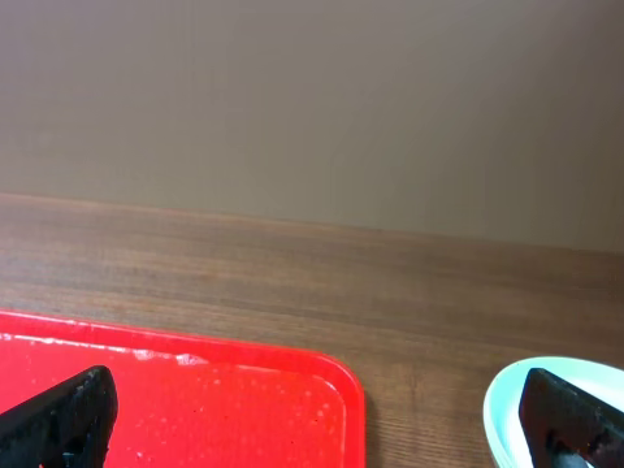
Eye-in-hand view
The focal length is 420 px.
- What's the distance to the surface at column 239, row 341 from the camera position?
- 36.3cm
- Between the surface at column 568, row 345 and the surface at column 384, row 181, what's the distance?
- 30.9cm
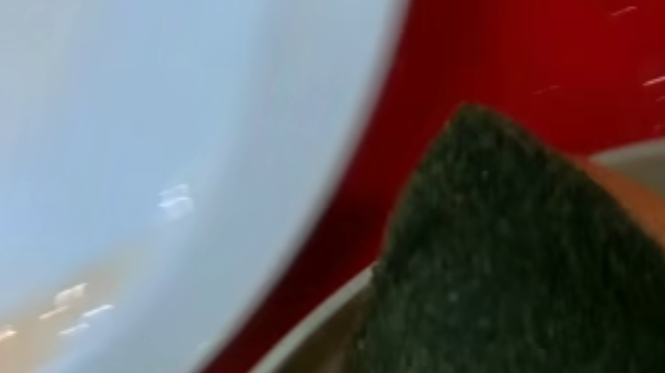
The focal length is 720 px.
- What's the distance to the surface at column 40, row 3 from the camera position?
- 9.8cm
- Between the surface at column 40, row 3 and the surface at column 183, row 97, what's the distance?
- 2.2cm
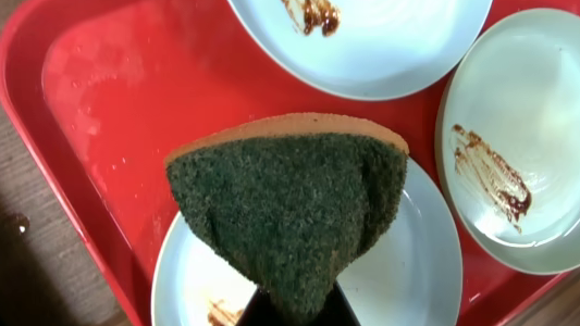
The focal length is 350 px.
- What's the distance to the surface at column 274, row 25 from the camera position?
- 19.3cm
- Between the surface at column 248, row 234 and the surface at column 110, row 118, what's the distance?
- 15.4cm
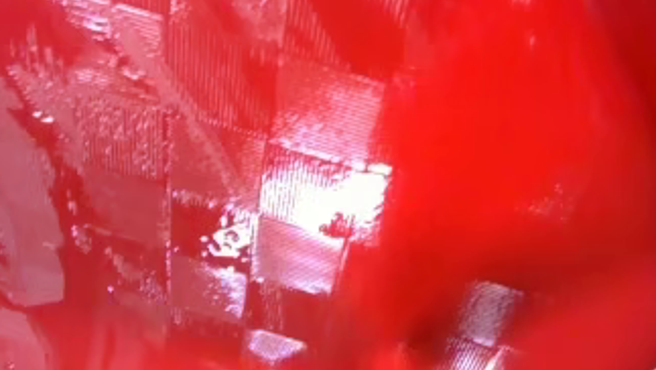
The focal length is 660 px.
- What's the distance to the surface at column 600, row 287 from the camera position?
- 8.1cm
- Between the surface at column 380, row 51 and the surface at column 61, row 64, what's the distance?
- 3.8cm
